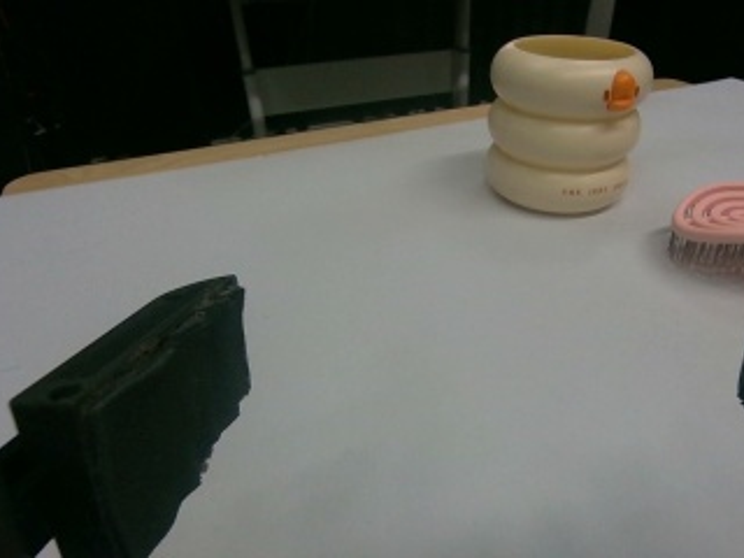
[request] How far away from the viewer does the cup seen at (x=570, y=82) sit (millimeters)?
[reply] Roughly 293 mm.
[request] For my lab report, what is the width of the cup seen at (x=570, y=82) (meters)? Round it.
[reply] Roughly 0.10 m.
